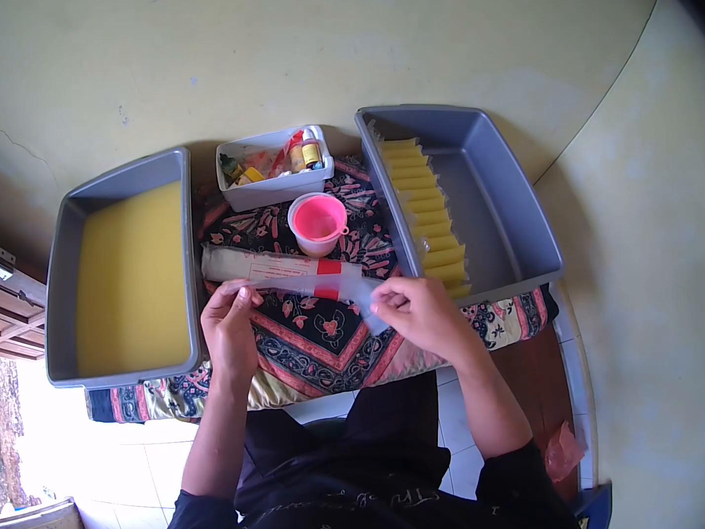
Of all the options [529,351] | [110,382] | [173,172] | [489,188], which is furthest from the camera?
[529,351]

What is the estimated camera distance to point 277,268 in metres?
0.480

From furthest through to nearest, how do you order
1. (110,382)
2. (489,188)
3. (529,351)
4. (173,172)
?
(529,351), (489,188), (173,172), (110,382)

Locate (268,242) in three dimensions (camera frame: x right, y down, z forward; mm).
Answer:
(-148, -41, 521)

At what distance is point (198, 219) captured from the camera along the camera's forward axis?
517 millimetres

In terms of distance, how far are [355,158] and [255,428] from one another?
0.591 metres

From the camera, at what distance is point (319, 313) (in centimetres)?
48.7

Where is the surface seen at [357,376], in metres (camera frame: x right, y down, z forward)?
(0.011, 0.175, 0.453)

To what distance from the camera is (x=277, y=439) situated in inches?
20.74

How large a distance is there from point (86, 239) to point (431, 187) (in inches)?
27.39

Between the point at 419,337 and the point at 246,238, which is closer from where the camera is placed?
the point at 419,337

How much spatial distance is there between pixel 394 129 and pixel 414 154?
0.065m

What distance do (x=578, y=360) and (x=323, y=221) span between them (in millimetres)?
1083

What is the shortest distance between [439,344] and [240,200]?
393 millimetres

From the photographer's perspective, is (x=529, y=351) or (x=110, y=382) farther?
(x=529, y=351)

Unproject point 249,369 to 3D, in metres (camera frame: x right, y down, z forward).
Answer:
(-0.125, 0.128, 0.339)

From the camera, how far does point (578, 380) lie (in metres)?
0.851

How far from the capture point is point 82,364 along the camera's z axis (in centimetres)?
33.0

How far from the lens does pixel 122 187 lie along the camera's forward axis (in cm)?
43.3

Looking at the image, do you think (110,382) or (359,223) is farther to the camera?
(359,223)

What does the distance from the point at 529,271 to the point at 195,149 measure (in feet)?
2.214

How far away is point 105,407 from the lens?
35.6cm

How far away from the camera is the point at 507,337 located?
20.39 inches
